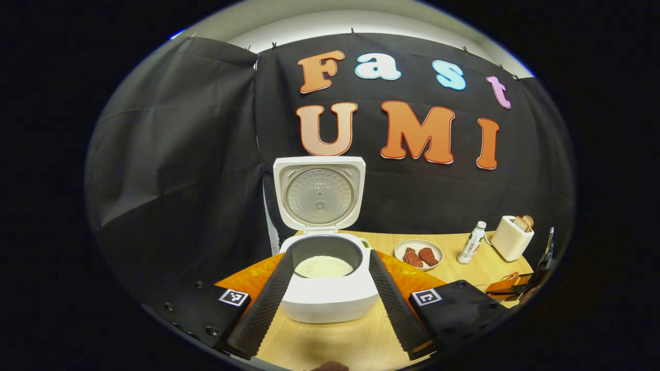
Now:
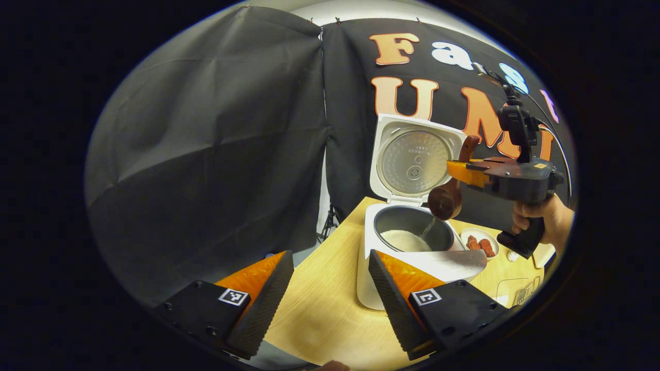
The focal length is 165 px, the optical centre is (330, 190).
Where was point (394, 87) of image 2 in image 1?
[316, 116]
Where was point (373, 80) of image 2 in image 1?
[298, 111]
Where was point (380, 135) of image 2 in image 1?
[278, 179]
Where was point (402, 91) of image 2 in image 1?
[324, 118]
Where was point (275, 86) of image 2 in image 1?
[206, 132]
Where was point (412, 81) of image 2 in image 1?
[333, 106]
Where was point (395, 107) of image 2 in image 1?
[318, 136]
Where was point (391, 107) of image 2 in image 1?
[315, 137]
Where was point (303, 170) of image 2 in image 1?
[244, 206]
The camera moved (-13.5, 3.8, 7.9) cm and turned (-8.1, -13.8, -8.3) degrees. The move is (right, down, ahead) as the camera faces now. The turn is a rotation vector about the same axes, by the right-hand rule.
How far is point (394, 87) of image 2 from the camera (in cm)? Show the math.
Same point in image 1: (316, 116)
Lens distortion: too large to triangulate
Depth: about 61.6 cm
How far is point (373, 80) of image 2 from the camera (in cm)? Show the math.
Same point in image 1: (298, 111)
Lens distortion: too large to triangulate
Depth: about 65.7 cm
